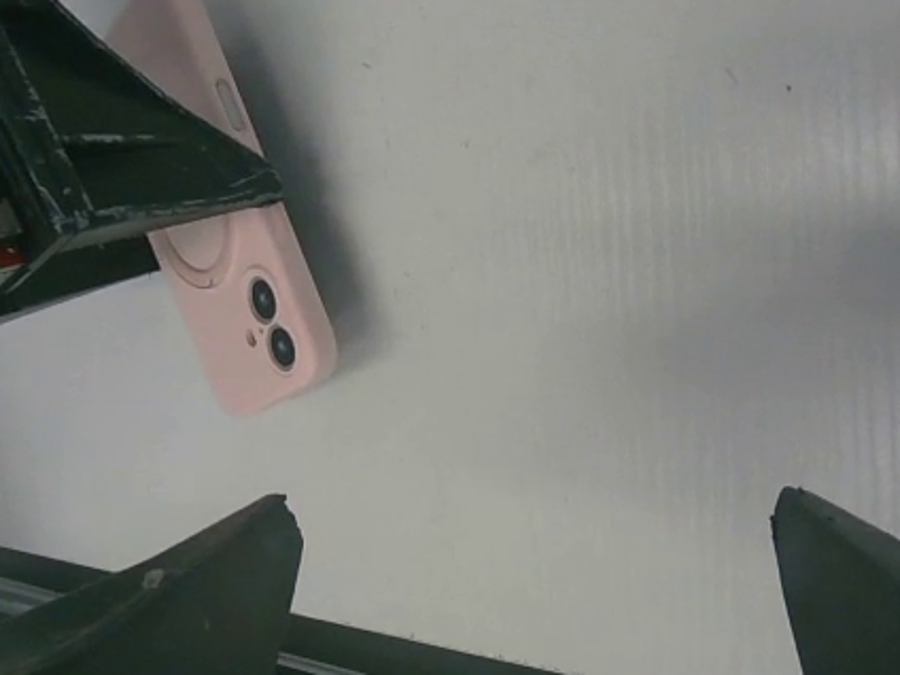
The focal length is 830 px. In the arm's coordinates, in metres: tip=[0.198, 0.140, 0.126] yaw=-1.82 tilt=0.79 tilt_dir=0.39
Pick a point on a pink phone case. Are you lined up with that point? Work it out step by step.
Pink phone case: at (217, 262)
Going straight down, the gripper lands at: (744, 376)
Error right in the image ≈ -0.182 m
Error up in the image ≈ 0.029 m
Image right, in the arm's axes = (cos(yaw), sin(yaw)) = (cos(-1.82), sin(-1.82)) = (-0.247, -0.969)
Image up, in the arm's axes = (-sin(yaw), cos(yaw)) = (0.969, -0.247)
Move = error right * image right + error up * image up = -0.182 * (-0.247, -0.969) + 0.029 * (0.969, -0.247) = (0.073, 0.169) m
Goal = tip + move = (0.198, 0.140) + (0.073, 0.169) = (0.271, 0.309) m
Length of the move = sqrt(0.073^2 + 0.169^2) = 0.184 m
Lined up (within 0.02 m)? 0.184 >= 0.02, so no
